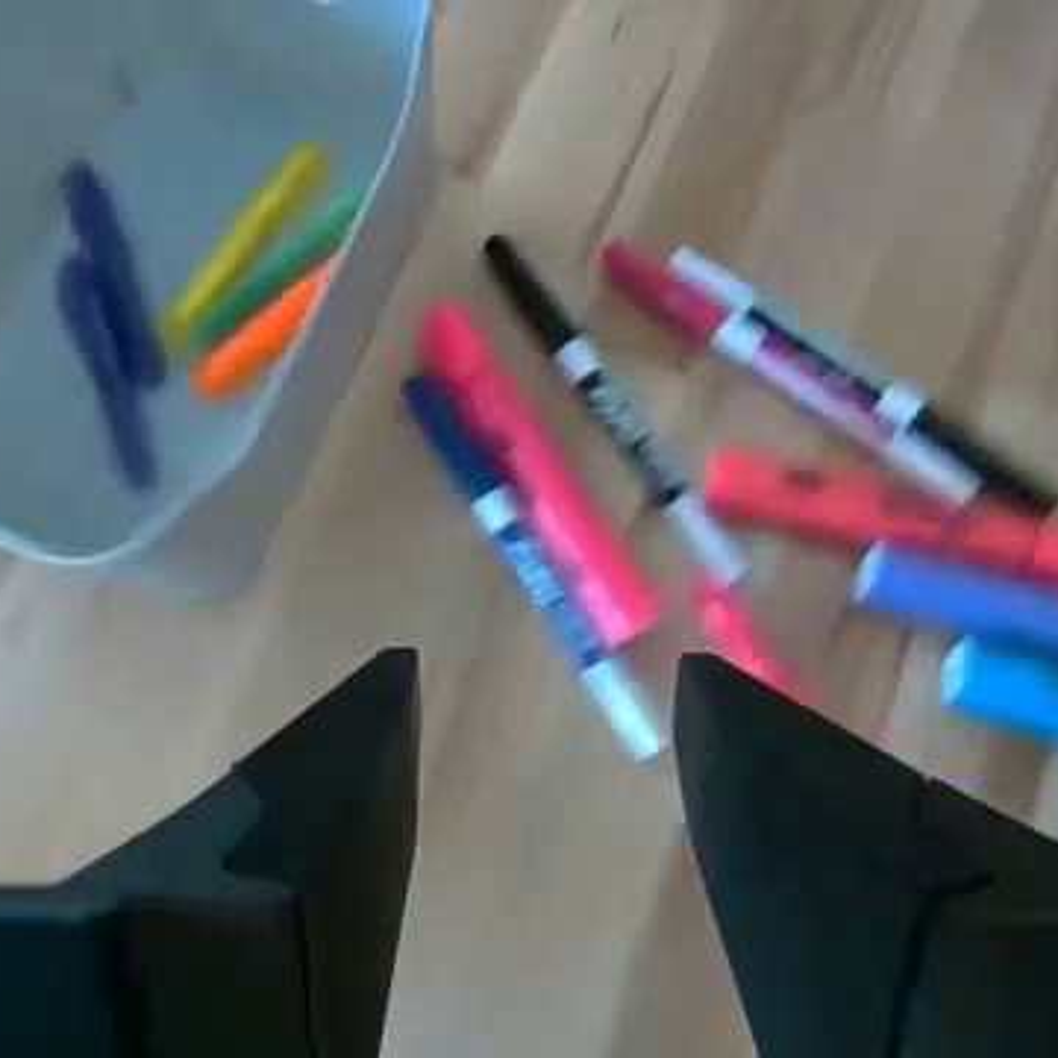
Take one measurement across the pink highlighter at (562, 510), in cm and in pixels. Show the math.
Real span ≈ 12.1 cm
Opposite edges: (432, 307), (641, 634)
Span in the image = sqrt((641 - 432)^2 + (634 - 307)^2) = 388 px
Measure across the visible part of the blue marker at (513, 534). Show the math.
Real span ≈ 13.5 cm
Opposite edges: (413, 379), (656, 755)
Span in the image = sqrt((656 - 413)^2 + (755 - 379)^2) = 448 px
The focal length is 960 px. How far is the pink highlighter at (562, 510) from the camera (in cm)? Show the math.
Depth = focal length * real span / span in the image = 960 * 12.1 / 388 = 29.9 cm
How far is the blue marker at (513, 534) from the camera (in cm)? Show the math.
Depth = focal length * real span / span in the image = 960 * 13.5 / 448 = 28.9 cm
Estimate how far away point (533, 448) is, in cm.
28.5
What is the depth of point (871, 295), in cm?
30.5
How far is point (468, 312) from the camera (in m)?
0.315
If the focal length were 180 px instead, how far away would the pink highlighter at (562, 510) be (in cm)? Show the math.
Depth = focal length * real span / span in the image = 180 * 12.1 / 388 = 5.6 cm
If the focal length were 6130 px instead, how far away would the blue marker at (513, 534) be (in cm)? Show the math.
Depth = focal length * real span / span in the image = 6130 * 13.5 / 448 = 184.7 cm
